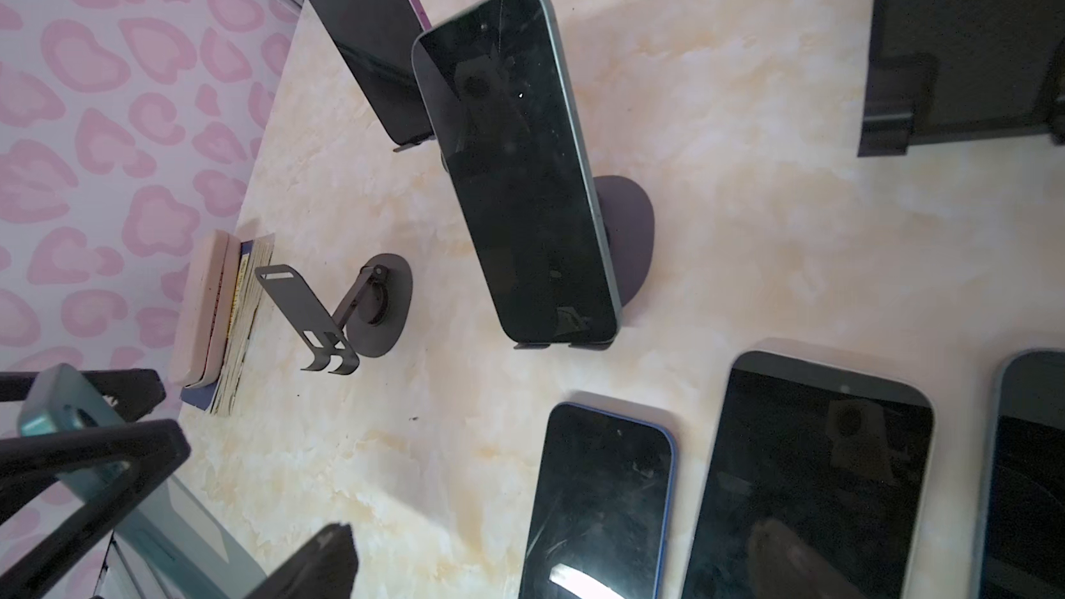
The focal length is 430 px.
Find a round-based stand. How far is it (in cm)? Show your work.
Pixel: (626, 207)
Edge pixels: (619, 176), (643, 283)
Span in pixels = sqrt((643 - 619)^2 + (283 - 176)^2) = 110 px
Physical span: about 6.4 cm
Distance from the camera = focal length * physical span / span in pixels = 430 * 6.4 / 110 = 25.0 cm
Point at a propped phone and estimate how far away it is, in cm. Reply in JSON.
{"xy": [490, 57], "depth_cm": 17.5}
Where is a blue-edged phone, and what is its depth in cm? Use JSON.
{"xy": [588, 592], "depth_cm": 20.6}
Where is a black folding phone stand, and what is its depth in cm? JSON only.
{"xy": [362, 329], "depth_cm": 36.1}
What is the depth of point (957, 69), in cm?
14.6
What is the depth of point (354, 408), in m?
0.35
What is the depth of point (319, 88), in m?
0.52
